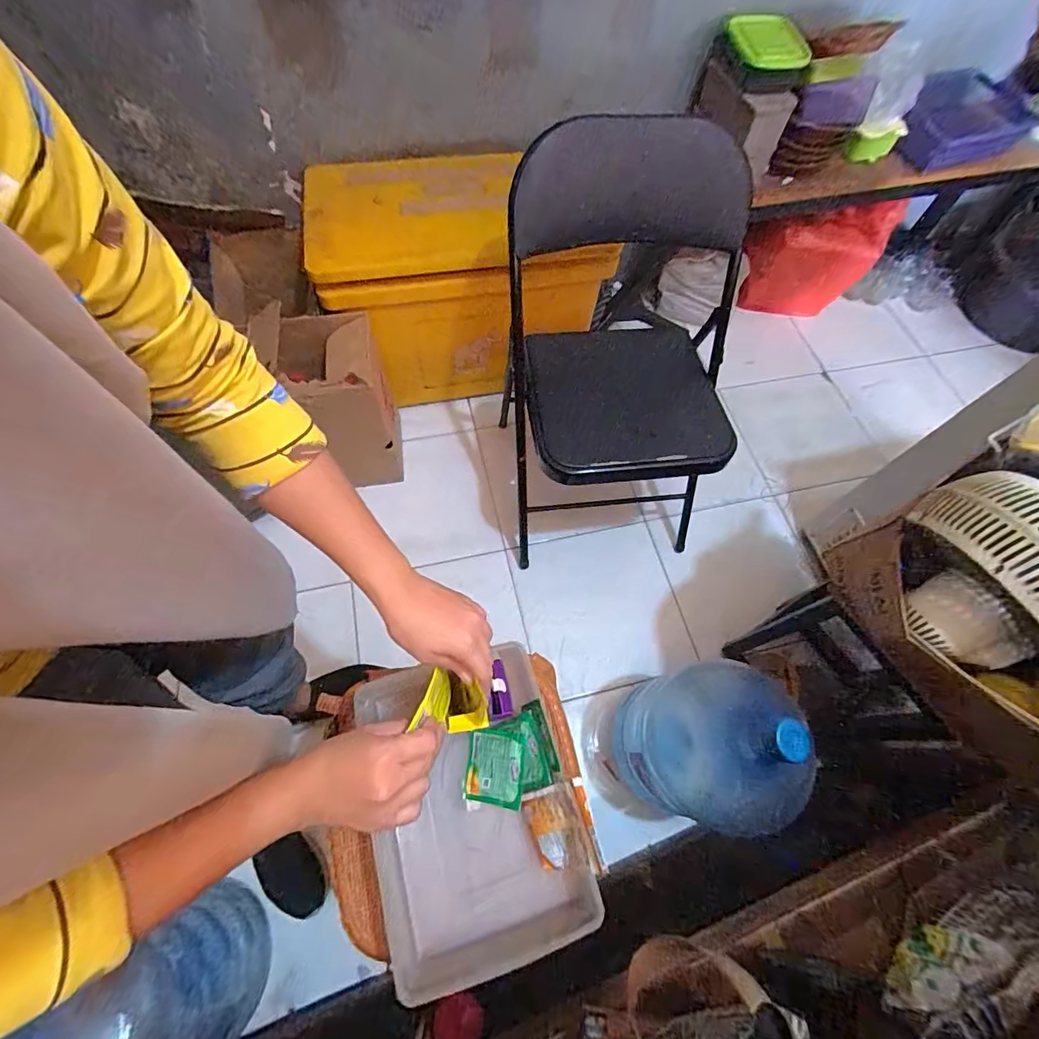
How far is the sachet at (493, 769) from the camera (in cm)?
52.7
